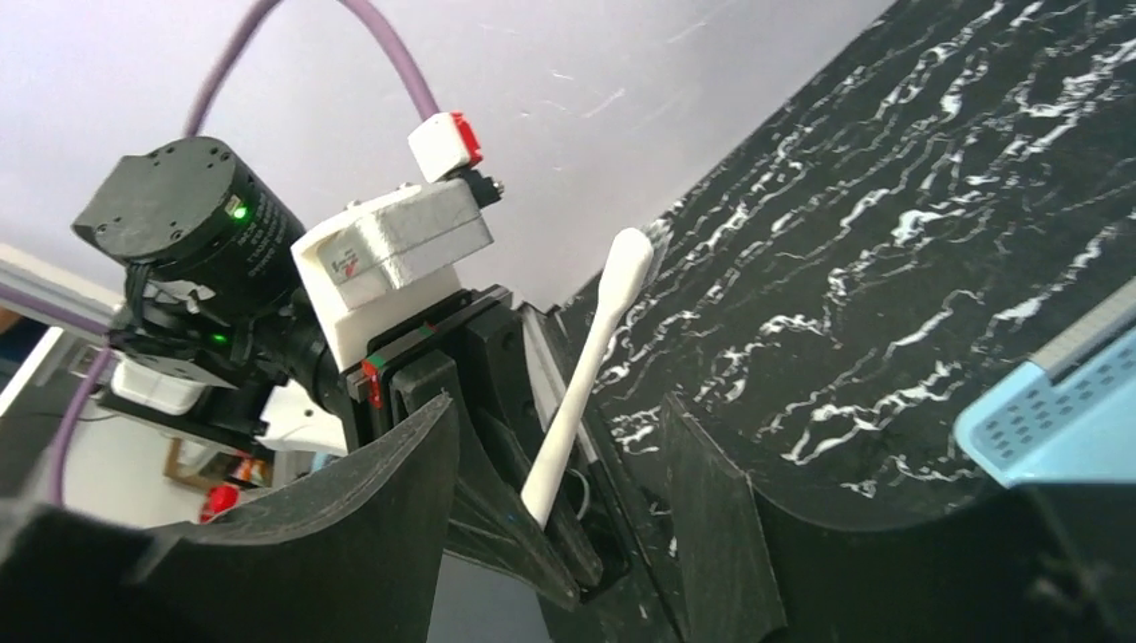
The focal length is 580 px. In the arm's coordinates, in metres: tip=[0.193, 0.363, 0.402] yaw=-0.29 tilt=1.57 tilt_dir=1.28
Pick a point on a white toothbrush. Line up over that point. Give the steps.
White toothbrush: at (632, 257)
Where the gripper would land: (912, 640)
Offset right in the image ≈ 0.035 m, after correcting for the viewing angle (in raw pixels, the point is left of the landing spot)
Offset up in the image ≈ 0.021 m
Image right, in the arm's axes = (cos(yaw), sin(yaw)) = (cos(-0.29), sin(-0.29)) = (0.958, -0.286)
Image up, in the arm's axes = (-sin(yaw), cos(yaw)) = (0.286, 0.958)
Move = offset right × image right + offset up × image up = 0.035 × (0.958, -0.286) + 0.021 × (0.286, 0.958) = (0.040, 0.010) m
Goal = tip + move = (0.193, 0.363) + (0.040, 0.010) = (0.233, 0.373) m
Distance to move = √(0.040² + 0.010²) = 0.041 m
Lined up before moving (within 0.02 m)? 0.041 ≥ 0.02, so no
